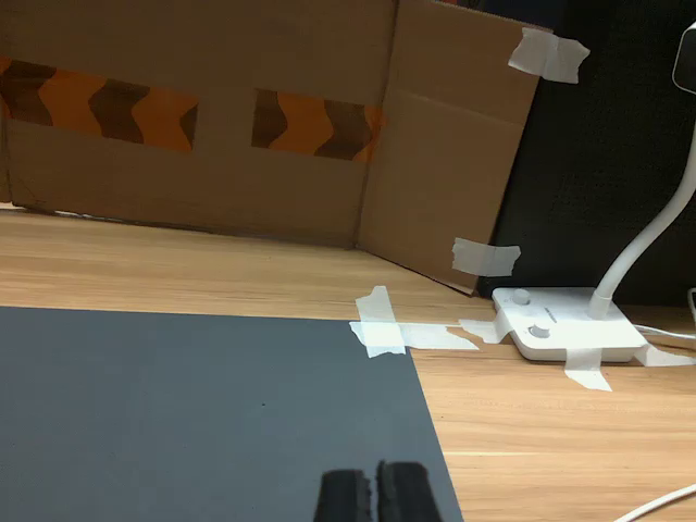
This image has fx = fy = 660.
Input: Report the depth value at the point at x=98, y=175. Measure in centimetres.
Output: 59.1 cm
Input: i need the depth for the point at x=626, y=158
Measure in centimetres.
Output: 52.1 cm
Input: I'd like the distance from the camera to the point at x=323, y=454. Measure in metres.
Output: 0.404 m
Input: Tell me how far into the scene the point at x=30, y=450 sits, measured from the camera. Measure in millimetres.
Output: 376 mm
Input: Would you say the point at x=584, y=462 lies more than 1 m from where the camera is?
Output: No
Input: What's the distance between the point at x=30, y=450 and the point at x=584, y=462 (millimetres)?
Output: 337 mm
